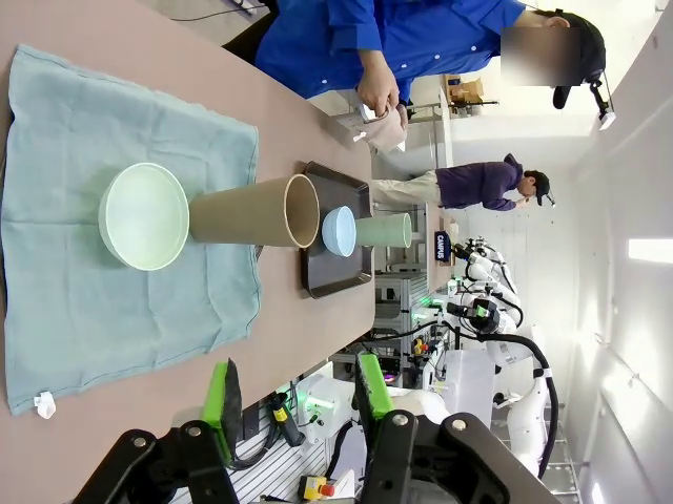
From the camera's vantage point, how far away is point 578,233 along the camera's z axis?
444.7 centimetres

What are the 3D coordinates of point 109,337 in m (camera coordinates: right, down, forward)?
(-0.237, 0.084, 0.362)

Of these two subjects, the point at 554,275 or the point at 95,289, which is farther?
the point at 554,275

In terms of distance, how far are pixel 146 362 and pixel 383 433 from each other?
401mm

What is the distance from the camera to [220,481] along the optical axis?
0.264 ft

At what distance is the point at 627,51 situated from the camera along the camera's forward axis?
256.4 cm

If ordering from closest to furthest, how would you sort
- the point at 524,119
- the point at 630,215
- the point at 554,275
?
the point at 630,215
the point at 524,119
the point at 554,275

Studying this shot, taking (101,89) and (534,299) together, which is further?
(534,299)

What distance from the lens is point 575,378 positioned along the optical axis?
417.6 centimetres

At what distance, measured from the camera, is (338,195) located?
0.944 metres

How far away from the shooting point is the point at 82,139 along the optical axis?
33.0cm

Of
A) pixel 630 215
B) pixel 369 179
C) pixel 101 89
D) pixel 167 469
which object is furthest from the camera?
pixel 630 215

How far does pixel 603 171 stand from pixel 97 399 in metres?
4.895

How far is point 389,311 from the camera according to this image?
256.1cm

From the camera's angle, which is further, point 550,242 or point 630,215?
point 550,242

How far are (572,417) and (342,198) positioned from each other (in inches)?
192.34

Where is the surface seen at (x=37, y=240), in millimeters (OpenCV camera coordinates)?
(-279, -18, 291)

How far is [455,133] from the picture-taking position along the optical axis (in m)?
4.357

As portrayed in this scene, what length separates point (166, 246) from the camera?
0.412 meters

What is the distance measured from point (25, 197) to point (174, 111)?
22.3cm

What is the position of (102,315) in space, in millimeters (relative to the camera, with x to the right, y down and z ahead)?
(-244, 60, 360)

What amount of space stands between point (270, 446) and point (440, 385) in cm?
196.1

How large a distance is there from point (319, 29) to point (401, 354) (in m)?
2.130
